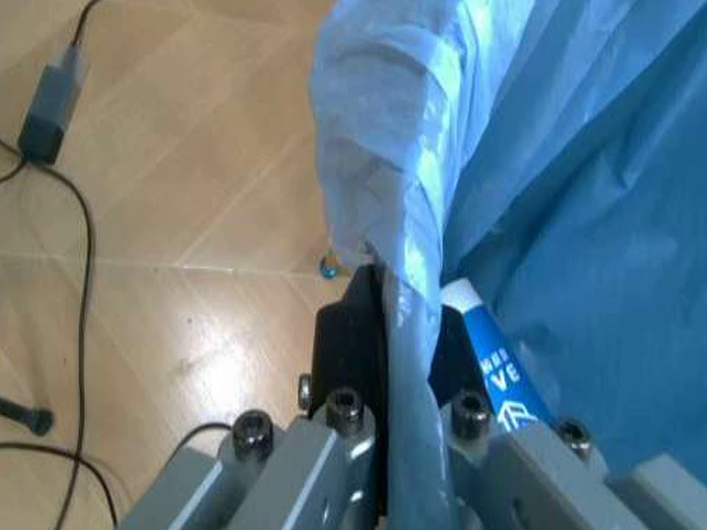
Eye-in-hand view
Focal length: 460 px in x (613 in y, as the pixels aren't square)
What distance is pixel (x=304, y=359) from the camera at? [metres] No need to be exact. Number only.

0.83

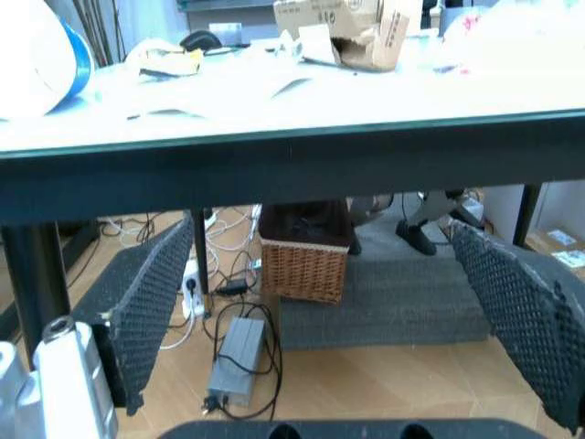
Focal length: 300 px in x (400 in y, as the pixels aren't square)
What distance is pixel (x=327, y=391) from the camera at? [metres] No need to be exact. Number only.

0.97

